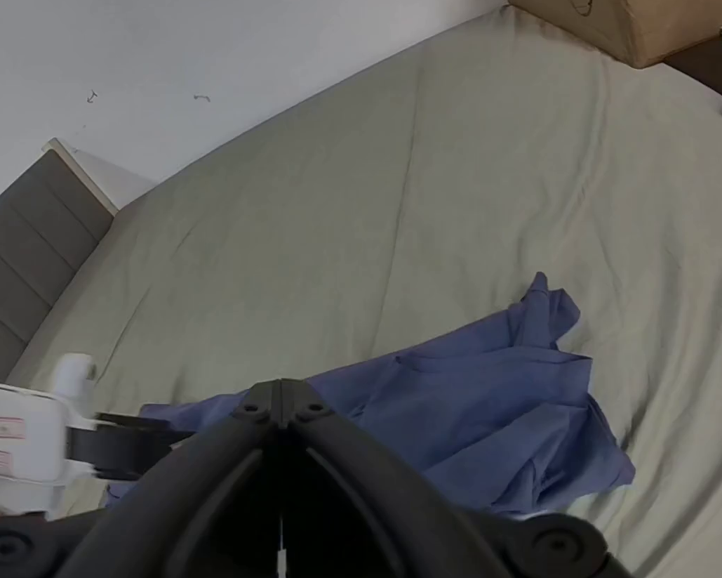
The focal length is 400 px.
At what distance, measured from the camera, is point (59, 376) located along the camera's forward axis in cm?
24.3

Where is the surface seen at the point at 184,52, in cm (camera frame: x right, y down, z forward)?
(-49.5, -68.1, 92.7)

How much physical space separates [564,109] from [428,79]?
35.5 centimetres

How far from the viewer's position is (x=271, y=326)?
466 mm

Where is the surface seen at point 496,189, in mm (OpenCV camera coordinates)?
(162, -109, 445)

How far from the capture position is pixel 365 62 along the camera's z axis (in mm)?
995

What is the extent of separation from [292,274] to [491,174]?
0.926 feet

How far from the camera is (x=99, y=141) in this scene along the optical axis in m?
1.11

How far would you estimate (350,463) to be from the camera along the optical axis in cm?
7.7

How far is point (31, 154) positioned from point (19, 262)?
58.1 cm

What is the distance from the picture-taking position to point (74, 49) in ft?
2.82

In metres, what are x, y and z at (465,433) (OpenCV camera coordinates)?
(0.072, 0.098, 0.257)

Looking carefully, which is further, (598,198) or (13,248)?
(13,248)

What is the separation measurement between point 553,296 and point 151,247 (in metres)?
0.82

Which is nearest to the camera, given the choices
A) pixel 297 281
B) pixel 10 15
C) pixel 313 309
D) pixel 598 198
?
pixel 598 198

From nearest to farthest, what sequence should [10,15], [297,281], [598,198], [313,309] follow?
1. [598,198]
2. [313,309]
3. [297,281]
4. [10,15]

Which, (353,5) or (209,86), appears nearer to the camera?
(353,5)

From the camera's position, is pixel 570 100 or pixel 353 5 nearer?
pixel 570 100

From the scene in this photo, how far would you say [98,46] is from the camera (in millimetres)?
868

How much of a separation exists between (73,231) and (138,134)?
1.333 feet

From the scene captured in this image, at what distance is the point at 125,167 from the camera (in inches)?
46.91

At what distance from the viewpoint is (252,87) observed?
1028mm

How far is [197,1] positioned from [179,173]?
56.1 centimetres
